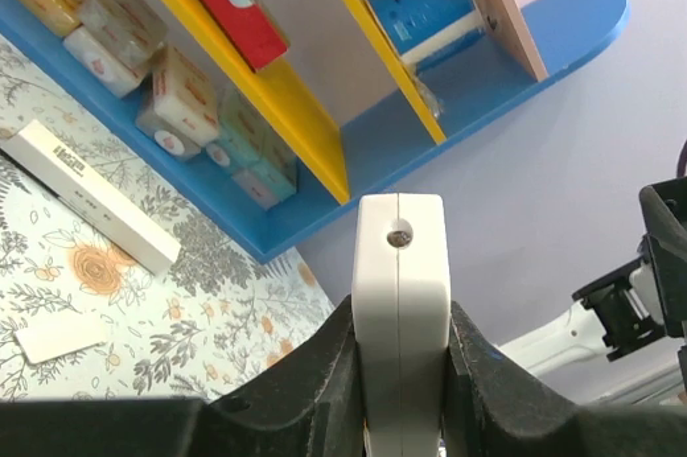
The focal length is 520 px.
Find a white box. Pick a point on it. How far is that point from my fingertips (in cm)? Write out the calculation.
Where the fingertips would meet: at (405, 309), depth ≈ 14.9 cm
White box: at (33, 148), depth ≈ 38.0 cm
Forward = object depth − fingertip depth = 38.0 − 14.9 = 23.1 cm
Right of the fingertips ≈ -27.8 cm
Down from the fingertips ≈ -9.1 cm
Distance = √(forward² + right² + down²) = √(23.1² + (-27.8)² + (-9.1)²) = 37.3 cm
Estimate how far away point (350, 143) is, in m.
0.714
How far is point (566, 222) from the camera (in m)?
0.793
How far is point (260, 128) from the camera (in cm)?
68.9
